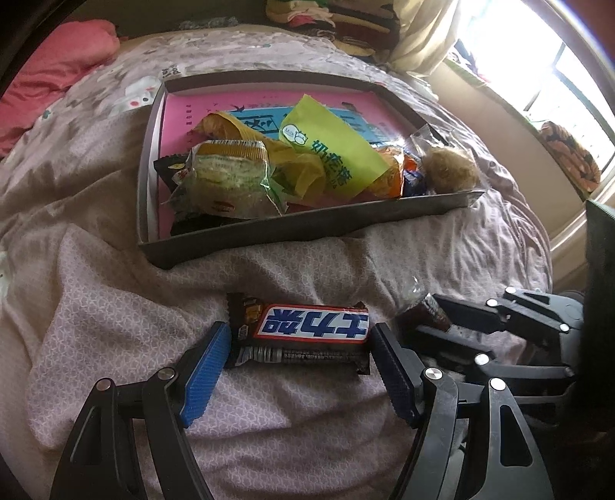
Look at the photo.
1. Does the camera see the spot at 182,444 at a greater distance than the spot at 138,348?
No
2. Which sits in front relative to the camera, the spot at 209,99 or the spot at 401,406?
The spot at 401,406
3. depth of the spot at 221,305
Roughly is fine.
0.12 m
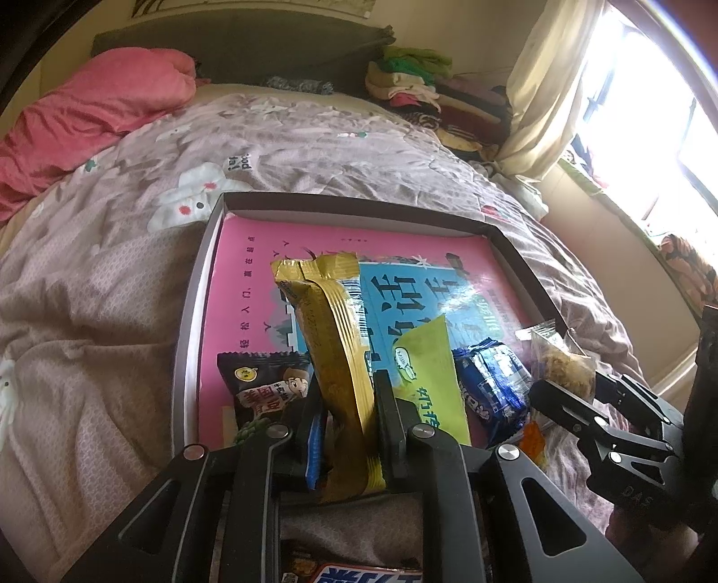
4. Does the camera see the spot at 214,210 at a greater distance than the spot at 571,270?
No
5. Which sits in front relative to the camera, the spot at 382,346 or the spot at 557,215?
The spot at 382,346
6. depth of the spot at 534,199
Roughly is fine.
1.13 m
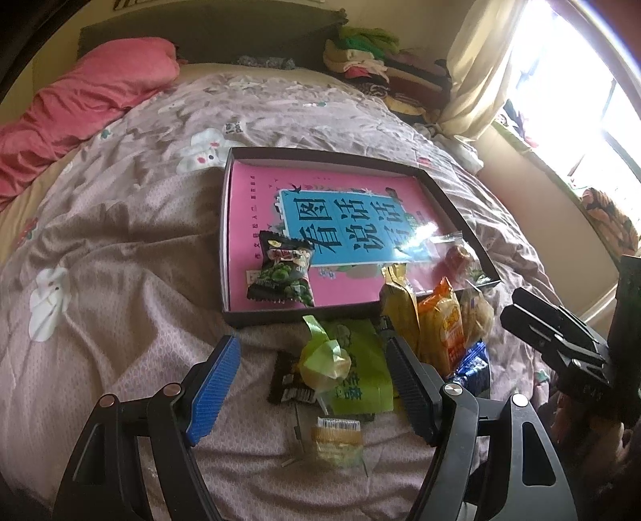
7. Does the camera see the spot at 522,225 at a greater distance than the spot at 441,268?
Yes
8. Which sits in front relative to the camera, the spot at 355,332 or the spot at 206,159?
The spot at 355,332
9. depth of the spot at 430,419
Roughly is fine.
0.06 m
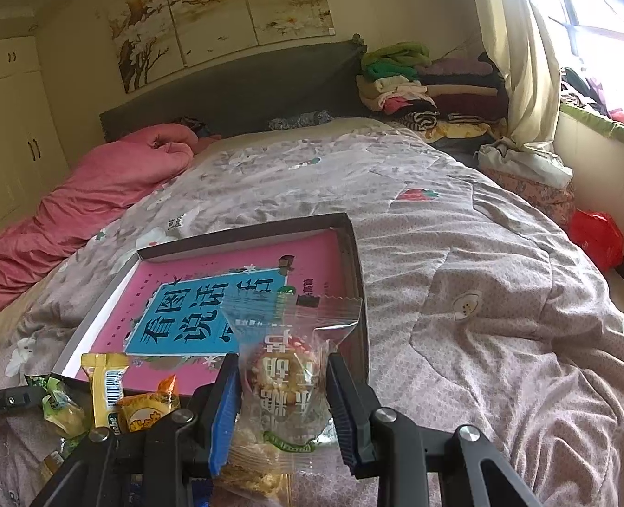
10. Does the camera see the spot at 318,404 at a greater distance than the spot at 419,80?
No
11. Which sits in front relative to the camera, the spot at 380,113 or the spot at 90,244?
The spot at 90,244
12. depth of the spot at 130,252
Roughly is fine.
0.42 m
